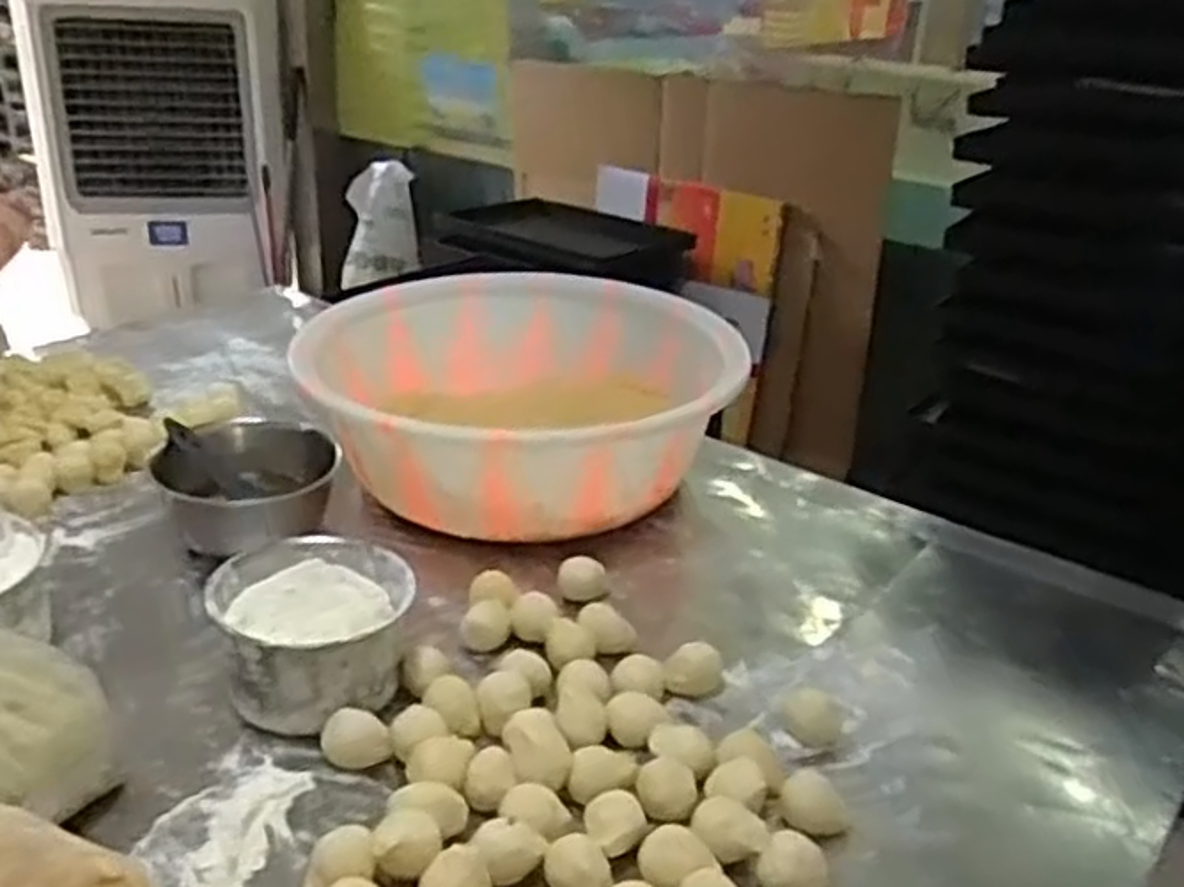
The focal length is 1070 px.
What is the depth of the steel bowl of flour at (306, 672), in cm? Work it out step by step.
Opposite edges: (202, 600), (415, 600)
Real size ≈ 16.7 cm
Apparent size = 415 - 202 = 213 px
Distance from the camera = focal length · real size / apparent size = 1070 · 16.7 / 213 = 83.9 cm
